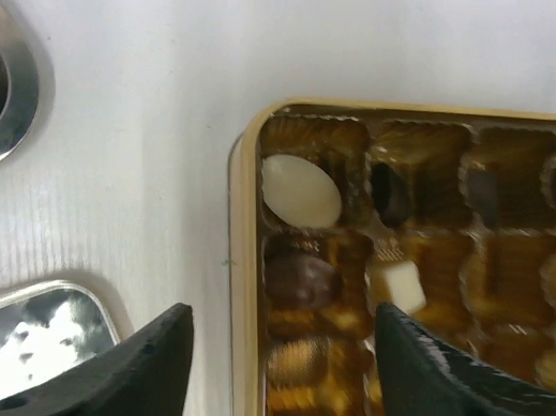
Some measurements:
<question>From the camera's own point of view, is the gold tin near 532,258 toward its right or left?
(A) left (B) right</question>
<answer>B</answer>
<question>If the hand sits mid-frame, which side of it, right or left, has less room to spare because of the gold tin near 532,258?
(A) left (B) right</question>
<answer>B</answer>
